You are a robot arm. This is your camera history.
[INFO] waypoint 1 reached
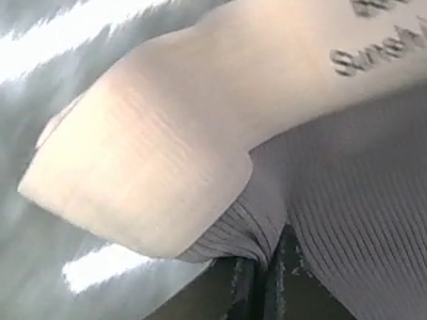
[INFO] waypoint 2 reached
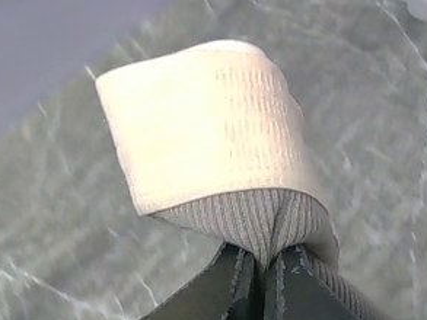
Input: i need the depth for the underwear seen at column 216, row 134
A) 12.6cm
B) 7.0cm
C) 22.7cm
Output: A
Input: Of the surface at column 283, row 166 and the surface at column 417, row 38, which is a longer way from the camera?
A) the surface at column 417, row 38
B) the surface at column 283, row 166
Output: A
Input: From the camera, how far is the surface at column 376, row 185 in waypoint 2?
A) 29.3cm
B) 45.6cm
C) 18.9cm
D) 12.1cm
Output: B
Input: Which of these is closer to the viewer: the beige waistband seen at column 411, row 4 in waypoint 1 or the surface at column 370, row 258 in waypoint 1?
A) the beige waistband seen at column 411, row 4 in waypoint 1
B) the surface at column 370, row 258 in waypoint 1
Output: A
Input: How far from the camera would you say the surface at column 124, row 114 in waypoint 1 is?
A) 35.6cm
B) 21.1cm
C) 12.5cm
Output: C
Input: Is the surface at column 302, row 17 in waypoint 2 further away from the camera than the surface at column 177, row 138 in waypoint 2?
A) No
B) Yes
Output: B
